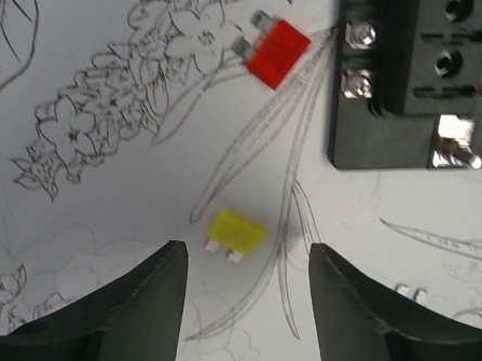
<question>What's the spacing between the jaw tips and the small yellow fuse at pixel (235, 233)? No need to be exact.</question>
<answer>1 cm</answer>
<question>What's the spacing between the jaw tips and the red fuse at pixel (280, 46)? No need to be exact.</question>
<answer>7 cm</answer>
